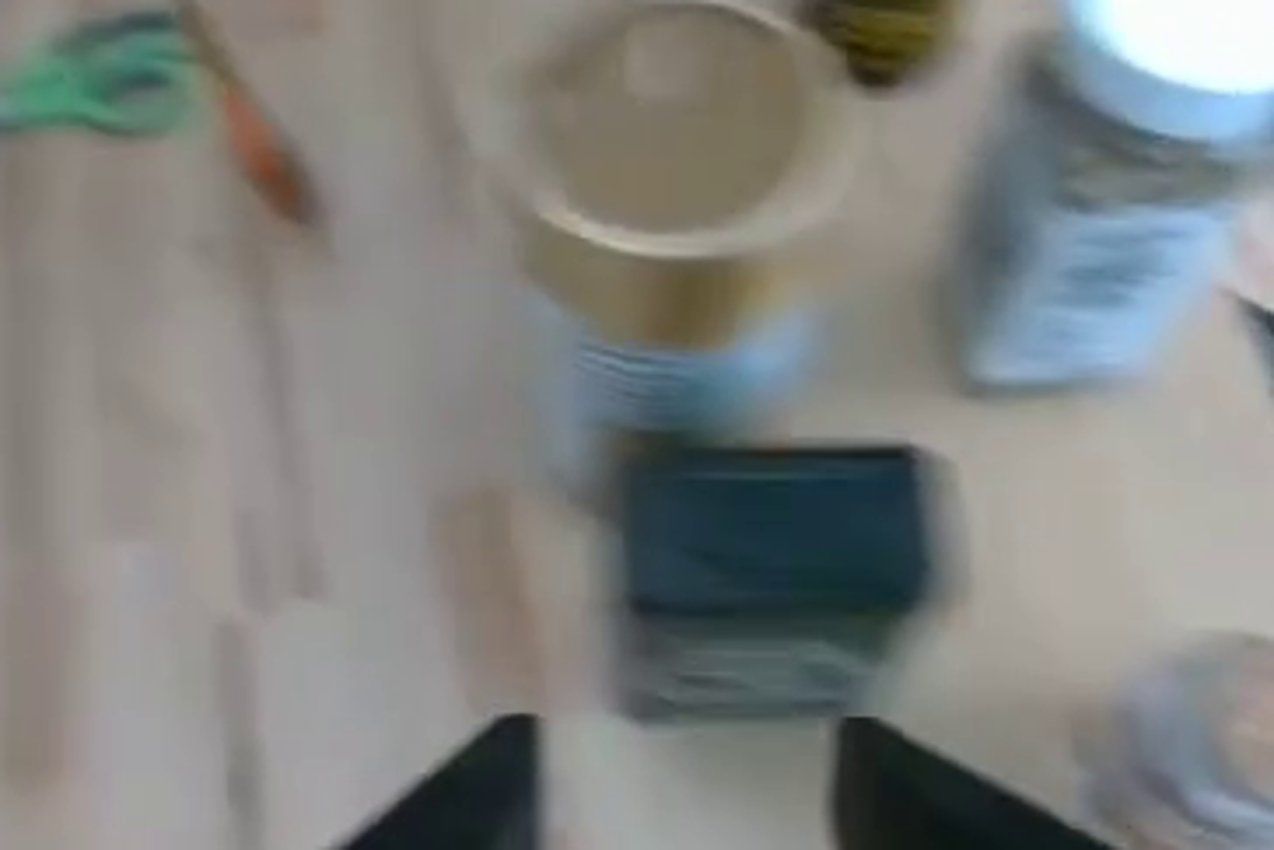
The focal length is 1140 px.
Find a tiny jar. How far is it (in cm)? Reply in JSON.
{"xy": [1170, 78], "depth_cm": 19.2}
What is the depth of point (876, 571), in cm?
18.8
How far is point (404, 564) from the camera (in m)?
0.438
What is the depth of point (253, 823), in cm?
40.4
